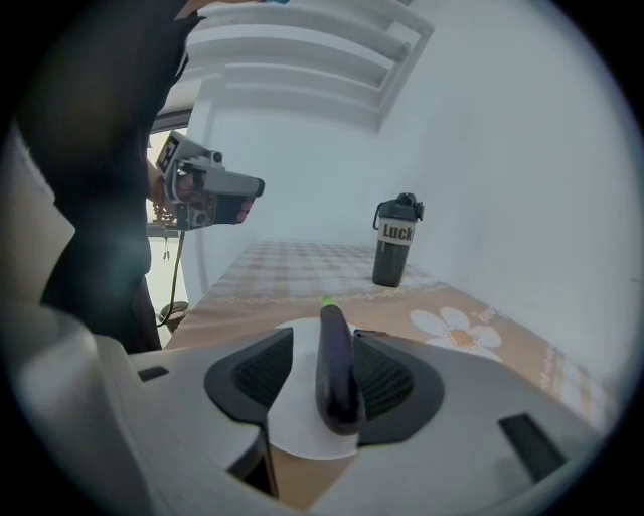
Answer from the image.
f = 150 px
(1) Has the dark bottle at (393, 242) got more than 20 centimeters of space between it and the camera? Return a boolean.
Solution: true
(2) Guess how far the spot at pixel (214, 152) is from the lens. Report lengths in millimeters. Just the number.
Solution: 189
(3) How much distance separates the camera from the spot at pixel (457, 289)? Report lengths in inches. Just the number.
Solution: 14.1
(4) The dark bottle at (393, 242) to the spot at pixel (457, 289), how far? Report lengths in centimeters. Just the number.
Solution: 28.0
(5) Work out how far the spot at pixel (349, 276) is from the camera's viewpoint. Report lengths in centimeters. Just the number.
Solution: 39.5
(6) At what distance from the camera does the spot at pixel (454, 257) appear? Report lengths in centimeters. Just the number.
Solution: 38.9
